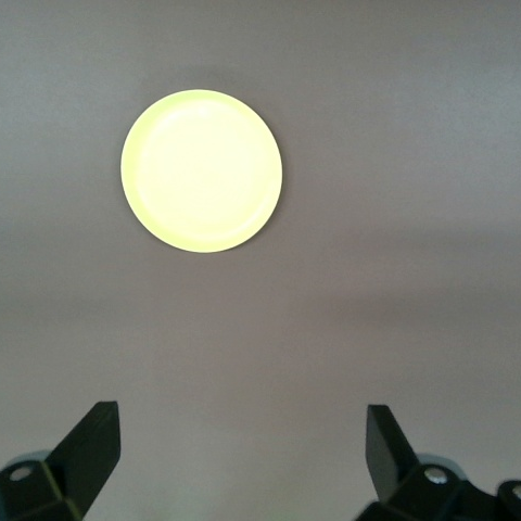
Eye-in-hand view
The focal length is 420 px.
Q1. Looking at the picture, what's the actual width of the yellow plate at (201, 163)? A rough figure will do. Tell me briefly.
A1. The physical width of the yellow plate at (201, 163) comes out to 19 cm.

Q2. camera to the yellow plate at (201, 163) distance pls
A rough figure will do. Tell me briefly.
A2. Looking through the camera, the yellow plate at (201, 163) is about 50 cm away.

